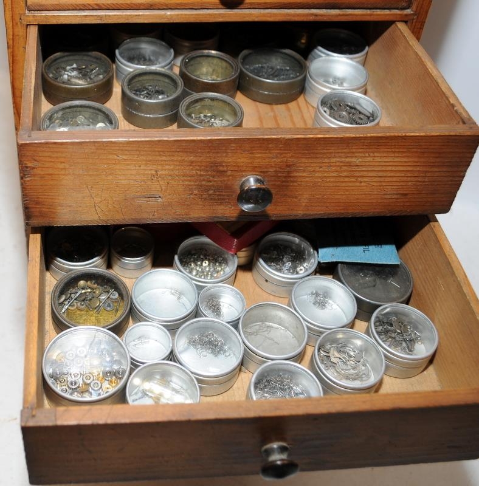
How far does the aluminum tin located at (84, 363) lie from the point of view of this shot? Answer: Approximately 631 millimeters.
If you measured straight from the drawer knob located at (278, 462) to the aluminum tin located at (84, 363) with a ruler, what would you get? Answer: The distance is about 136 millimeters.
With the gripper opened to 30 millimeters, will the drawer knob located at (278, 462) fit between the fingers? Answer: Yes
